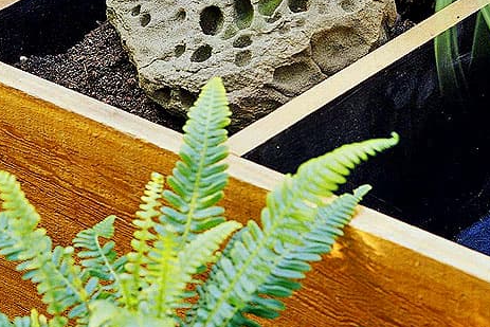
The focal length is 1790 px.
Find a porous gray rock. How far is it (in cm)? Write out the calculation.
Position in the image: (249, 24)
Endpoints: (122, 39), (393, 5)
Apparent size = √((393 - 122)² + (39 - 5)²) = 273 px
Physical size ≈ 24.1 cm
Depth = focal length × physical size / apparent size = 1790 × 24.1 / 273 = 158.0 cm
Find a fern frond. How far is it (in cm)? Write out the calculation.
Position in the image: (200, 166)
Endpoints: (183, 244), (217, 77)
Apparent size = √((217 - 183)² + (244 - 77)²) = 170 px
Physical size ≈ 12.5 cm
Depth = focal length × physical size / apparent size = 1790 × 12.5 / 170 = 131.6 cm
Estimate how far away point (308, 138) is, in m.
1.472
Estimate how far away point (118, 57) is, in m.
1.659
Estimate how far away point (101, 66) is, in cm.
165.4
